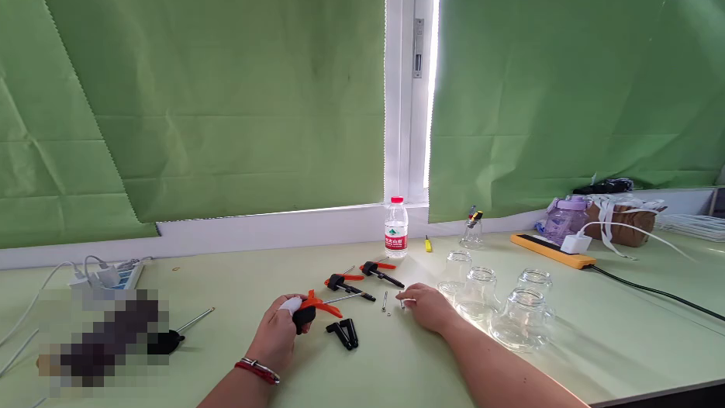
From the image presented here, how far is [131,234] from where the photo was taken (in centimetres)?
72.9

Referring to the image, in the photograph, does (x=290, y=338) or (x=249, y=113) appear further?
(x=249, y=113)

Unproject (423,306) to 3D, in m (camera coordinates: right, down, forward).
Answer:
(0.102, 0.227, 0.401)

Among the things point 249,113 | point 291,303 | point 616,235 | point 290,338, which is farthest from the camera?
point 616,235

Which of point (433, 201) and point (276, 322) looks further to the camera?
point (433, 201)

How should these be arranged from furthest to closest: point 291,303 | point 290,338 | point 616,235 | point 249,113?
1. point 616,235
2. point 249,113
3. point 291,303
4. point 290,338

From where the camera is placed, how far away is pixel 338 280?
0.53m

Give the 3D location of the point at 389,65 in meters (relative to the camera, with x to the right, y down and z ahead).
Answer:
(0.077, -0.519, 0.732)

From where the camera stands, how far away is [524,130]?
817 millimetres

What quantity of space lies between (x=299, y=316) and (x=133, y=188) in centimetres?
64.2

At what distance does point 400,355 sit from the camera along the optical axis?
347 mm

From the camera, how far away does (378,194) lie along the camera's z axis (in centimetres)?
79.8

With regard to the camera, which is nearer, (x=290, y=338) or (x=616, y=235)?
(x=290, y=338)

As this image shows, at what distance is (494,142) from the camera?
0.81 m

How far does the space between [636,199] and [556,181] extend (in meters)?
0.22

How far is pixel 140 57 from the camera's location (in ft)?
1.87

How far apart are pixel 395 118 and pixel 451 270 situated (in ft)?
2.02

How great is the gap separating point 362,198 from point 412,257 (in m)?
0.28

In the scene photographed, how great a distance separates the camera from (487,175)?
2.713 feet

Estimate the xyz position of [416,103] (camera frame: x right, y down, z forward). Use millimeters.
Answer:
(167, -404, 777)

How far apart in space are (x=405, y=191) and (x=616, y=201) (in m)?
0.65

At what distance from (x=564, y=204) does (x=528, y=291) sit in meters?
0.53

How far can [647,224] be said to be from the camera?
2.441ft
